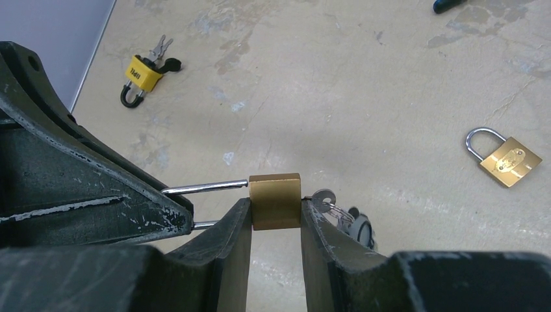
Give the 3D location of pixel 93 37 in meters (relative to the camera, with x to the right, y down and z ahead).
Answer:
(-0.367, -0.240, 0.547)

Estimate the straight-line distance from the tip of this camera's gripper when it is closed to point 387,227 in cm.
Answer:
18.3

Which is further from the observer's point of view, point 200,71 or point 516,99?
point 200,71

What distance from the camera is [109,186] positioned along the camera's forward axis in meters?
0.132

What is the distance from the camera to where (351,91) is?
0.325m

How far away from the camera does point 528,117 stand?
261 mm

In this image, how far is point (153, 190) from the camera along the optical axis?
138mm

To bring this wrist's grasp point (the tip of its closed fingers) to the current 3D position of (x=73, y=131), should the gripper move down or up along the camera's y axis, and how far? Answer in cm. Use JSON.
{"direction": "up", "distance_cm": 4.0}

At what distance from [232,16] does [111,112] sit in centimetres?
25.1

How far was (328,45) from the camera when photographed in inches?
13.58

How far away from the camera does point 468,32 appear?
0.958 ft

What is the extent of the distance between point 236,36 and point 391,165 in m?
0.273

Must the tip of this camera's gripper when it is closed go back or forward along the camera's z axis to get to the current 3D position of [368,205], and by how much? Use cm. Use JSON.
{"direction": "forward", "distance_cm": 14.9}

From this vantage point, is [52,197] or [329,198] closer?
[52,197]

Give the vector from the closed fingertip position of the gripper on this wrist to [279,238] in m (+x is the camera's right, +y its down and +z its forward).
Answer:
(0.000, 0.065, 0.176)

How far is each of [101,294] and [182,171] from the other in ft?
1.235

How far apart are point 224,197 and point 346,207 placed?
15.2cm

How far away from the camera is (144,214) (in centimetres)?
13.8

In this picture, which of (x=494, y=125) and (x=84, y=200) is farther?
(x=494, y=125)

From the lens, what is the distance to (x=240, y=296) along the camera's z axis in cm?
9.0

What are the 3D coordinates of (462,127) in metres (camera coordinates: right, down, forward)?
(0.181, -0.033, 0.279)

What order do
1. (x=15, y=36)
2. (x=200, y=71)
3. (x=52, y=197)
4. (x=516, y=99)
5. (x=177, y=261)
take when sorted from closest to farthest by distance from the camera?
(x=177, y=261) → (x=52, y=197) → (x=516, y=99) → (x=200, y=71) → (x=15, y=36)

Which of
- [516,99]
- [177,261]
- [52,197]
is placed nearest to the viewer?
[177,261]

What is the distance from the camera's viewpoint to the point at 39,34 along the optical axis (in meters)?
0.478

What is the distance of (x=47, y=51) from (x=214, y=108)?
358mm

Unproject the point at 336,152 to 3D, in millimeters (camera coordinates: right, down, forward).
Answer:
(63, -8, 318)

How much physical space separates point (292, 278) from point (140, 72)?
0.356m
